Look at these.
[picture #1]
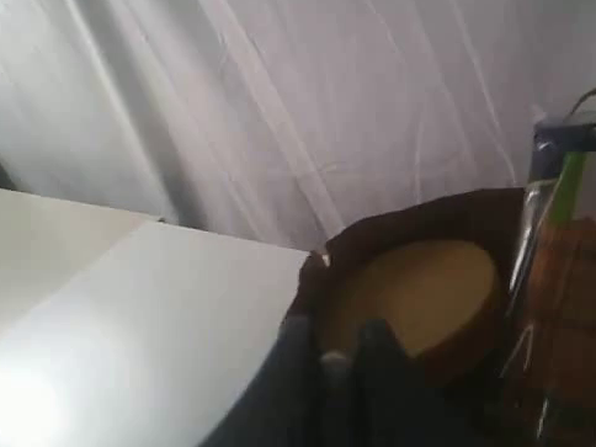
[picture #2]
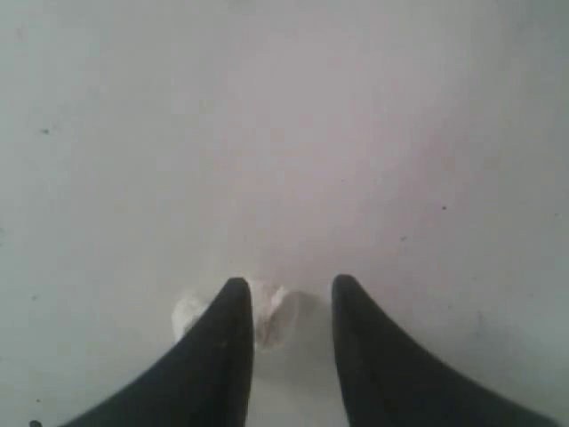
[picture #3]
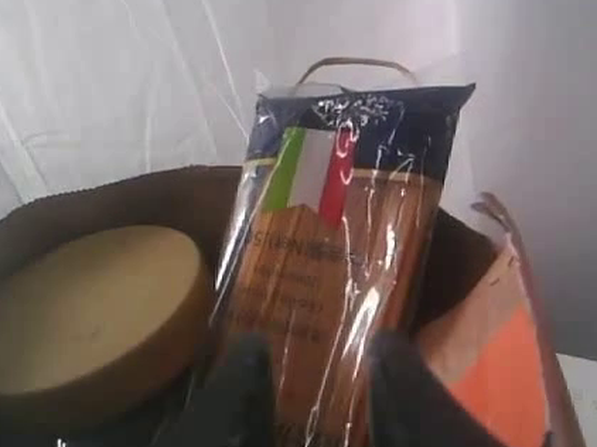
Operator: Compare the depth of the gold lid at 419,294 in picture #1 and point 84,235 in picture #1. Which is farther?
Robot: Point 84,235 in picture #1.
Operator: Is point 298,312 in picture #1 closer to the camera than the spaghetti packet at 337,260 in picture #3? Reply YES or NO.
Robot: NO.
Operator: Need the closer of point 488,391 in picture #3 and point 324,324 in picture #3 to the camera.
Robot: Point 488,391 in picture #3.
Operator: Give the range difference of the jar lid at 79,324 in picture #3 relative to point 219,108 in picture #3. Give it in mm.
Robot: Roughly -374 mm.
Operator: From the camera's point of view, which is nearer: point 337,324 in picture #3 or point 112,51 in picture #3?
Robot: Point 337,324 in picture #3.
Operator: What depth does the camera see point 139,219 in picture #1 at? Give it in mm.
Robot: Roughly 1163 mm.
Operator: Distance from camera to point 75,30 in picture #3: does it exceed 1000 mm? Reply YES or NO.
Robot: NO.
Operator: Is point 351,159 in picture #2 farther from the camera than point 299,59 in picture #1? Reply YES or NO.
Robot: NO.
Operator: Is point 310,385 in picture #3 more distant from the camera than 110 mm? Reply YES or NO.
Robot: YES.
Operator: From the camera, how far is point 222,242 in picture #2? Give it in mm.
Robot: Roughly 139 mm.
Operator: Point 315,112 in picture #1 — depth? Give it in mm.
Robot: Roughly 787 mm.
